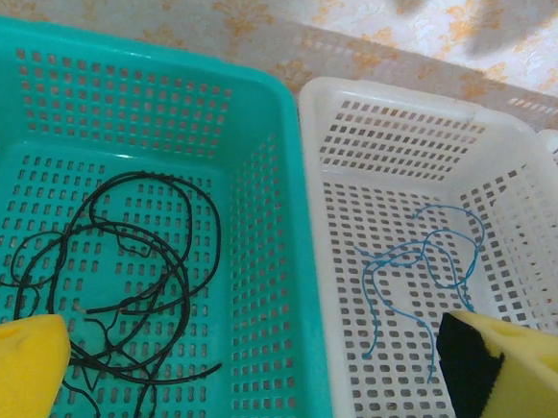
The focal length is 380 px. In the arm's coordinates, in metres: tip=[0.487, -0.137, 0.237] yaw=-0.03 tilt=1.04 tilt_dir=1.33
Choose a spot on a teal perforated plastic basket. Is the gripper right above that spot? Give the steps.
Teal perforated plastic basket: at (85, 36)
Going straight down, the gripper lands at: (154, 392)
Gap right in the image ≈ -0.090 m
Gap up in the image ≈ 0.225 m
Image right, in the arm's axes = (cos(yaw), sin(yaw)) = (cos(-0.03), sin(-0.03)) = (1.000, -0.030)
Image up, in the arm's axes = (-sin(yaw), cos(yaw)) = (0.030, 1.000)
Move = gap right * image right + gap up * image up = -0.090 * (1.000, -0.030) + 0.225 * (0.030, 1.000) = (-0.083, 0.228) m
Target = tip + move = (0.487, -0.137) + (-0.083, 0.228) = (0.404, 0.091) m
Length of the move = sqrt((-0.083)^2 + 0.228^2) = 0.243 m
Lined up (within 0.02 m)? 0.243 >= 0.02, so no
